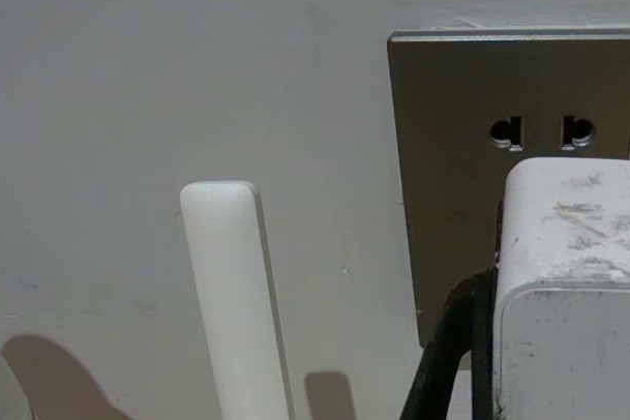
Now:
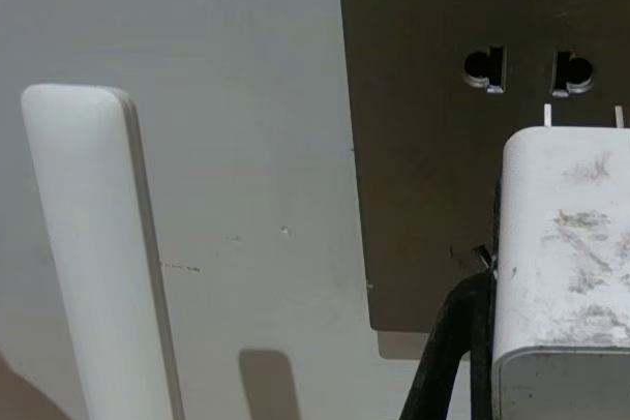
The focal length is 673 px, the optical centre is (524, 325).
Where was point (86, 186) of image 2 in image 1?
[229, 256]
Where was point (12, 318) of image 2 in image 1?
[113, 360]
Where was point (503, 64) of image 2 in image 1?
[521, 129]
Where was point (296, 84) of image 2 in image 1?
[352, 153]
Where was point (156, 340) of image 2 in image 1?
[278, 367]
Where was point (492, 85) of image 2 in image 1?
[514, 145]
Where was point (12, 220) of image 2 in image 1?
[117, 279]
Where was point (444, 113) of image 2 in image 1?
[476, 169]
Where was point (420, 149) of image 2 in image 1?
[458, 199]
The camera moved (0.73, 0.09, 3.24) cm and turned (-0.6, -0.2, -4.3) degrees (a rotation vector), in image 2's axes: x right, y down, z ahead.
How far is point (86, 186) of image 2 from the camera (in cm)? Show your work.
In image 1: (229, 256)
Lens distortion: too large to triangulate
Depth ≈ 9.2 cm
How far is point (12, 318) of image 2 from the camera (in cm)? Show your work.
In image 1: (113, 360)
Lens distortion: too large to triangulate
Depth ≈ 17.3 cm
